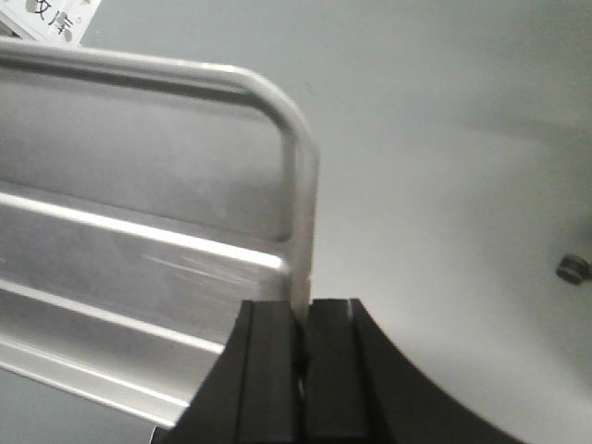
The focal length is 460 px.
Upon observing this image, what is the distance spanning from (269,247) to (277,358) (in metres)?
0.052

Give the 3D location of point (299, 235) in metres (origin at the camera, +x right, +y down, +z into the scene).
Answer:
(0.001, 0.008, 0.132)

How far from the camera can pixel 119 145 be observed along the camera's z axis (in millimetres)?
138

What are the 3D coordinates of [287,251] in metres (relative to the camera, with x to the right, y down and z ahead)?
(-0.002, 0.013, 0.136)

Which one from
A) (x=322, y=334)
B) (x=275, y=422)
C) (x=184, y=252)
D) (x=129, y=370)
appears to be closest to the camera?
(x=275, y=422)

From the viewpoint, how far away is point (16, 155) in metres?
0.154

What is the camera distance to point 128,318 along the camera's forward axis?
0.564ft

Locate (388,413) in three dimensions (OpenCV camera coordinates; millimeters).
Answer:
(14, 32, 70)

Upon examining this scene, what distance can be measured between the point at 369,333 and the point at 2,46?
0.122 meters

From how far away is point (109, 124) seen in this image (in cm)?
13.5

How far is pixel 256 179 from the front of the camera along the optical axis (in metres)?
0.128

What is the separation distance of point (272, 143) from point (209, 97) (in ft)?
0.065

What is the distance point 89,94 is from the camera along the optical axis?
0.431 feet

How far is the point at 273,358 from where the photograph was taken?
0.090m

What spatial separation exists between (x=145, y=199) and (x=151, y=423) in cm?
10.5

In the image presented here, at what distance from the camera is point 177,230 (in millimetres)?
146

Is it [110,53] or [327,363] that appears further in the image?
[110,53]

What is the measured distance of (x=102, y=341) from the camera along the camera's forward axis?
0.182 meters

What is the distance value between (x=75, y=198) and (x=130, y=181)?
2.7 centimetres

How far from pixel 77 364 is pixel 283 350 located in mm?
137

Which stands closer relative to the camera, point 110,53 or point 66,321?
point 110,53

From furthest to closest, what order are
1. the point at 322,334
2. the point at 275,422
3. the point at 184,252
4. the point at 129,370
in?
the point at 129,370
the point at 184,252
the point at 322,334
the point at 275,422

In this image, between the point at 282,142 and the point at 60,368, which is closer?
the point at 282,142
